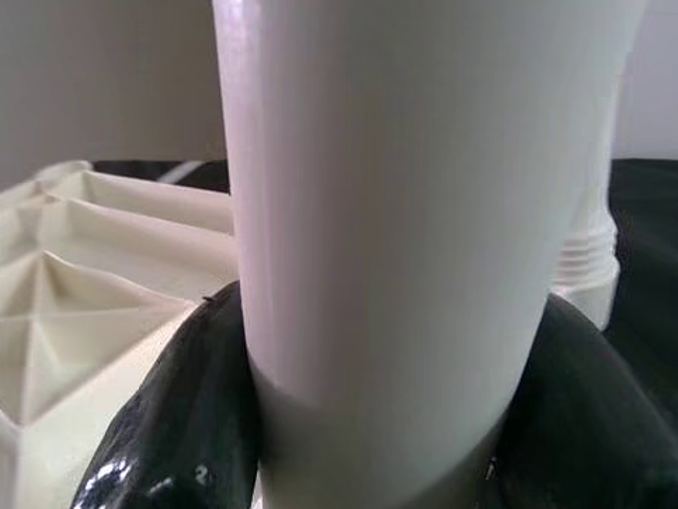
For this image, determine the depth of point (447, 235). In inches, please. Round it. 2 in
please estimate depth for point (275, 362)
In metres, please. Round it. 0.06 m
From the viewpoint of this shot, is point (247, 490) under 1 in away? no
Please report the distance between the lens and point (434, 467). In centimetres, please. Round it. 7 cm
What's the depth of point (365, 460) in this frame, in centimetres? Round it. 6 cm
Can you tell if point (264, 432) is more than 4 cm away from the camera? yes
